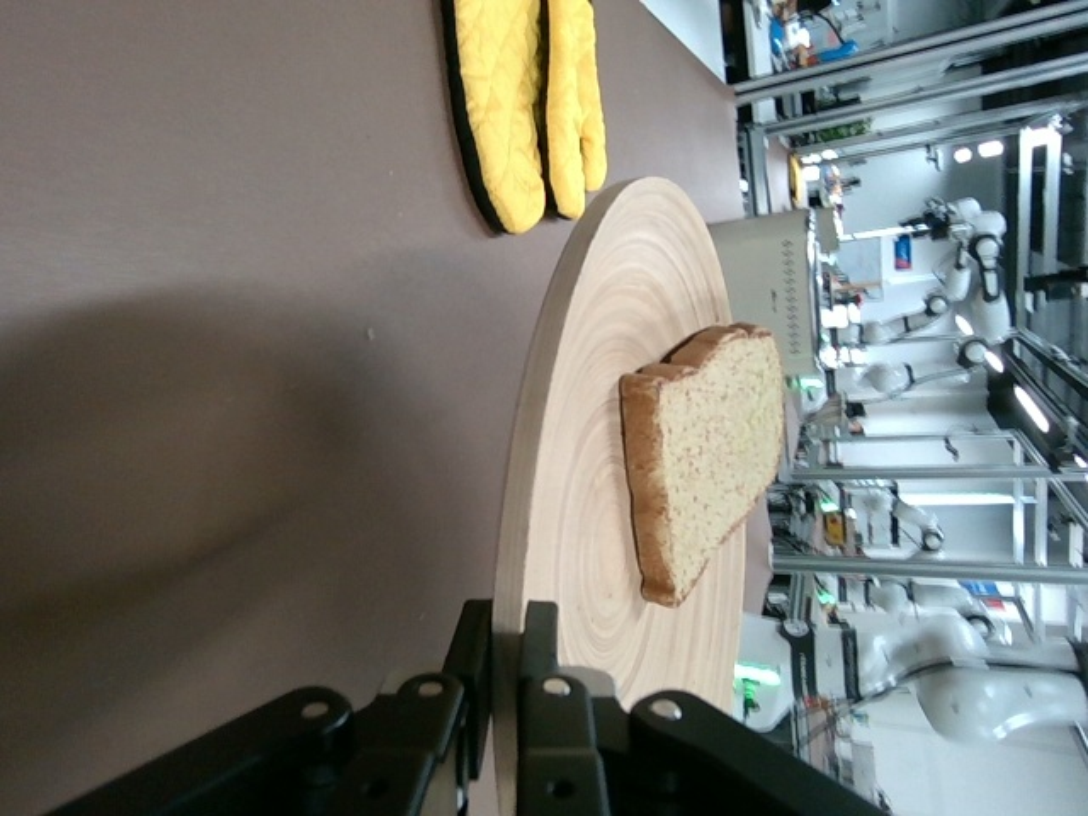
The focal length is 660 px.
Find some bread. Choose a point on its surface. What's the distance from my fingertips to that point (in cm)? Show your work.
Where the fingertips would meet: pixel (507, 664), depth ≈ 16.4 cm
Bread: pixel (706, 449), depth ≈ 26.3 cm
Forward = object depth - fingertip depth = 26.3 - 16.4 = 9.9 cm
Right of the fingertips ≈ 7.3 cm
Down from the fingertips ≈ -4.9 cm
Distance = √(forward² + right² + down²) = √(9.9² + 7.3² + (-4.9)²) = 13.2 cm
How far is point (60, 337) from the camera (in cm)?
20.1
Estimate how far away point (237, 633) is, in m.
0.253
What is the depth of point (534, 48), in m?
0.495
